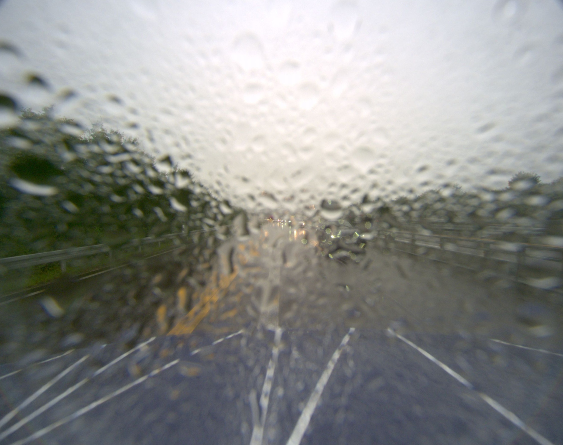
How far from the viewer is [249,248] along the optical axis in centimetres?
1245

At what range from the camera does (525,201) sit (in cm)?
3335

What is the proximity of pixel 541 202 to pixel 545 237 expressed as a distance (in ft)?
106

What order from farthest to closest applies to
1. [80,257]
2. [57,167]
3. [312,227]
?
[312,227] > [57,167] > [80,257]

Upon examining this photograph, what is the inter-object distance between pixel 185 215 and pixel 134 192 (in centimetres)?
1077

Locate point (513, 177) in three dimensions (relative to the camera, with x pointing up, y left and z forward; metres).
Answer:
(7.50, -38.79, 35.68)

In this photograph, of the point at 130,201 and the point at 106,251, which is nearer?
the point at 106,251

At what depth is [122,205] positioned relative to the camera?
14.5 meters

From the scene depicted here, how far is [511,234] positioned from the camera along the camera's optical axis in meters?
11.5

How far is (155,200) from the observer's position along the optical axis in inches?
774

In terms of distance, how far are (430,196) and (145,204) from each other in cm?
6049

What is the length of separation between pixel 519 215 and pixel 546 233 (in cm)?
3433

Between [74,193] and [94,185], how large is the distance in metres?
1.17

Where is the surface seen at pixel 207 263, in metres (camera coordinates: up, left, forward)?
(-1.64, 2.96, 8.50)

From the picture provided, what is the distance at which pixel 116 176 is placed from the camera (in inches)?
553

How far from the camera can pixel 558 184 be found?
100ft

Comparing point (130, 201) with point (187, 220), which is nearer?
point (130, 201)

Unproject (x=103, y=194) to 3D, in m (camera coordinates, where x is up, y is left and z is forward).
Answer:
(1.71, 10.90, 12.93)

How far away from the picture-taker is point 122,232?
1405cm

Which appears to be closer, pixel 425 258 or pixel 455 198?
pixel 425 258

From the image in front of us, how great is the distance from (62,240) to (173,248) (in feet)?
16.5

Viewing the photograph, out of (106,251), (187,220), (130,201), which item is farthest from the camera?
(187,220)

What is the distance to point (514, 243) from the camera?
11207 mm
